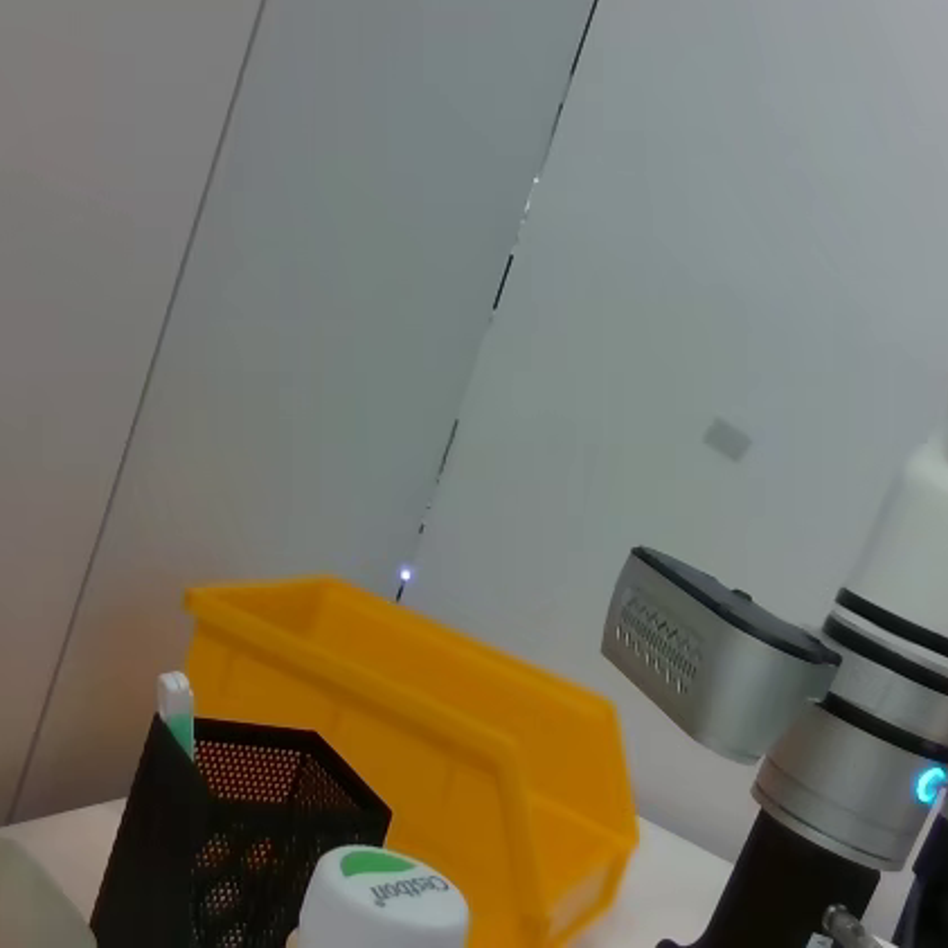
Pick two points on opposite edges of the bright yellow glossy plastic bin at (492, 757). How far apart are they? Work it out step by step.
True span ≈ 23.3 cm
Edge pixels: (258, 583), (616, 888)
Span in pixels = √((616 − 258)² + (888 − 583)²) = 470 px
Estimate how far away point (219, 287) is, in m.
0.692
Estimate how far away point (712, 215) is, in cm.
95.8
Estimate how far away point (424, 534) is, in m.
1.040
